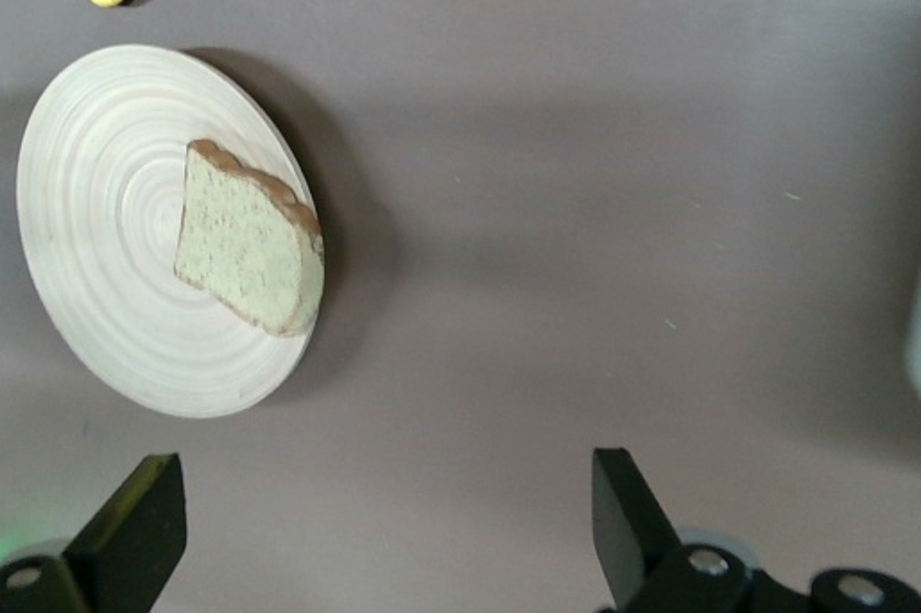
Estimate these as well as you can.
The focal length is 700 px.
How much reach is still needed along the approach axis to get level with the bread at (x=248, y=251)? 34.0 cm
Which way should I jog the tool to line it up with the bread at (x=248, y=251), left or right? Left
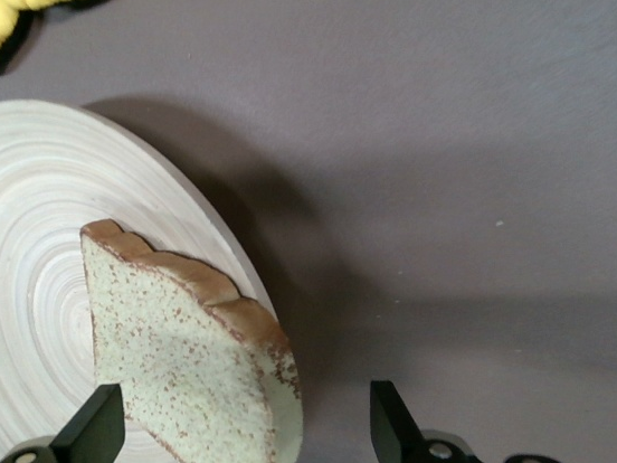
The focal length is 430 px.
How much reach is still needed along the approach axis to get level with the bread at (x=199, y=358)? 3.3 cm
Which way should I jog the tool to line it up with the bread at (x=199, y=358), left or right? Left
